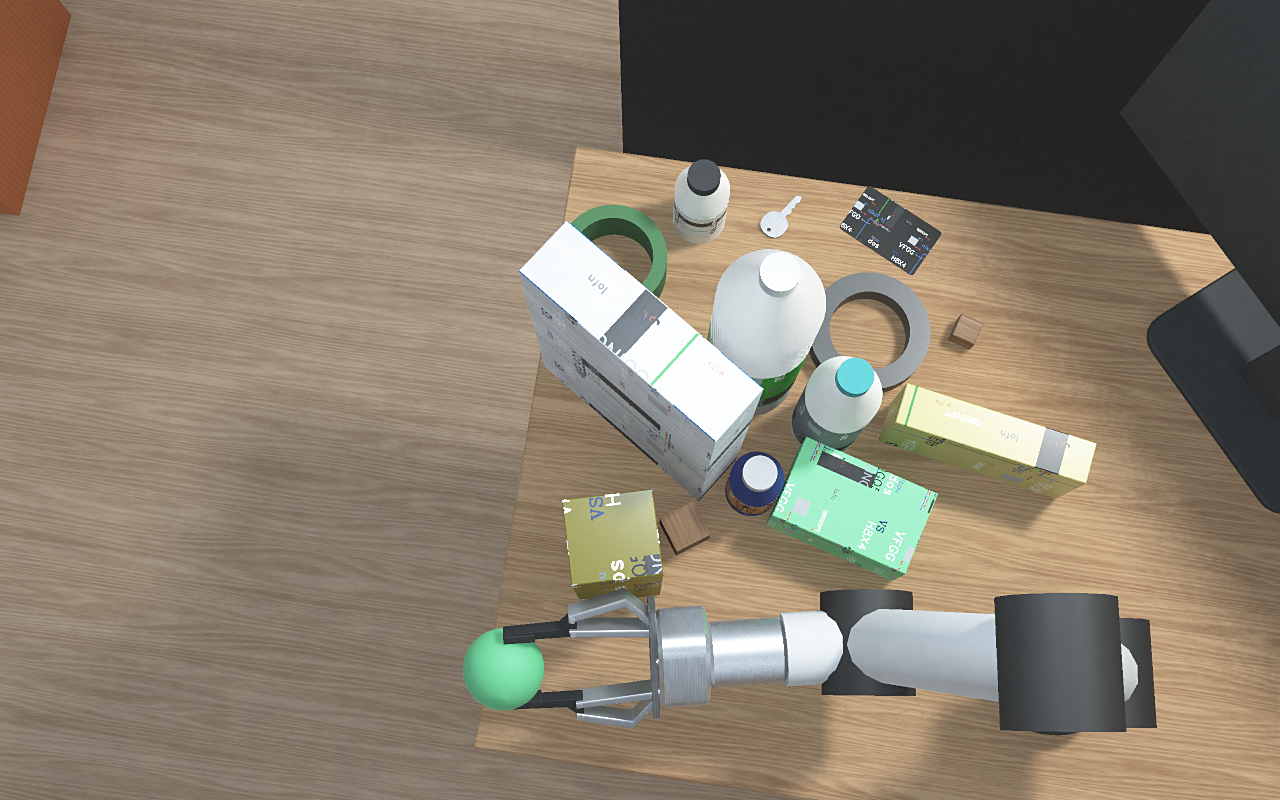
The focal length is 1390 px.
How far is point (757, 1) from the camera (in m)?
1.688
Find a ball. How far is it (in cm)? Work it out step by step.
Location: (502, 671)
Endpoints: (466, 655), (539, 687)
Span in pixels = √((539 - 466)² + (687 - 655)²) = 80 px
Actual span ≈ 6.4 cm
Depth = focal length × actual span / span in pixels = 1390 × 6.4 / 80 = 111.2 cm
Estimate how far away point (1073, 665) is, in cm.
84.9
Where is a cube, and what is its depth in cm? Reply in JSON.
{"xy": [965, 331], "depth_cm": 131.1}
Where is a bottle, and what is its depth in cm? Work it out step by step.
Location: (768, 319)
Endpoints: (713, 306), (808, 351)
Span in pixels = √((808 - 713)² + (351 - 306)²) = 105 px
Actual span ≈ 8.2 cm
Depth = focal length × actual span / span in pixels = 1390 × 8.2 / 105 = 108.6 cm
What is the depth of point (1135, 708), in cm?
107.0
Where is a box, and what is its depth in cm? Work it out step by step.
Location: (852, 509)
Endpoints: (785, 480), (918, 538)
Span in pixels = √((918 - 785)² + (538 - 480)²) = 145 px
Actual span ≈ 12.7 cm
Depth = focal length × actual span / span in pixels = 1390 × 12.7 / 145 = 121.7 cm
